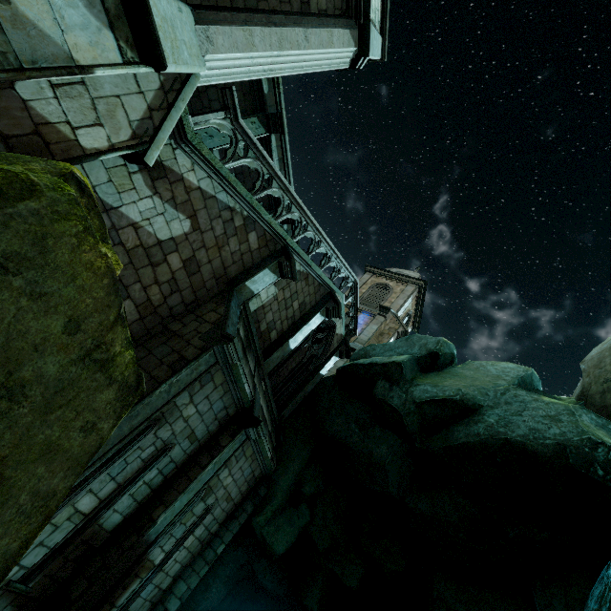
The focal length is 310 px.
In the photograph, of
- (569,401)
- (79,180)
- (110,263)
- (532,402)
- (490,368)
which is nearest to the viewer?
(110,263)

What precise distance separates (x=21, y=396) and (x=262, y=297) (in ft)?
25.7

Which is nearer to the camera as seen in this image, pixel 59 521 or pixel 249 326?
pixel 59 521

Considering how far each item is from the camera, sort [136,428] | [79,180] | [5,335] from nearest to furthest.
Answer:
[5,335] → [79,180] → [136,428]

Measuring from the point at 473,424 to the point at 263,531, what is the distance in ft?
25.3

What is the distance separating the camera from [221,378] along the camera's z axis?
25.4 feet

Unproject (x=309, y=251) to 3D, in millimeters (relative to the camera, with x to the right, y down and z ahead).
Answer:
(150, -1888, 10695)

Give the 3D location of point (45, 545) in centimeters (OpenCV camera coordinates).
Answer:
(-462, 426, 542)

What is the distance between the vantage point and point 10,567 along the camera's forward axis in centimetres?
172

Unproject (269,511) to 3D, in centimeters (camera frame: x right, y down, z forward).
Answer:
(-124, 710, 1054)

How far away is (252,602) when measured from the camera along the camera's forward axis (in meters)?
12.9

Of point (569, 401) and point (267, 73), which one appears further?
point (569, 401)

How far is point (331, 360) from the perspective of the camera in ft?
47.0

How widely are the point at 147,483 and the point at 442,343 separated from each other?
9315 millimetres

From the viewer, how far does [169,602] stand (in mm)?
8625

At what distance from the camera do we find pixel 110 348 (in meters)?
2.35

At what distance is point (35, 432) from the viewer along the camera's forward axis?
5.96 feet

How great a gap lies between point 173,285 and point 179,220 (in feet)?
4.83

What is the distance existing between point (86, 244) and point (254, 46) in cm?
551

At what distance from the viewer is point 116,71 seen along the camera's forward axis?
355 centimetres

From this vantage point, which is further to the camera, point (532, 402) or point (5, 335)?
point (532, 402)

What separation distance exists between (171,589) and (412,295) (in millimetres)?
22887

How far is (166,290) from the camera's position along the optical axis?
22.5 feet
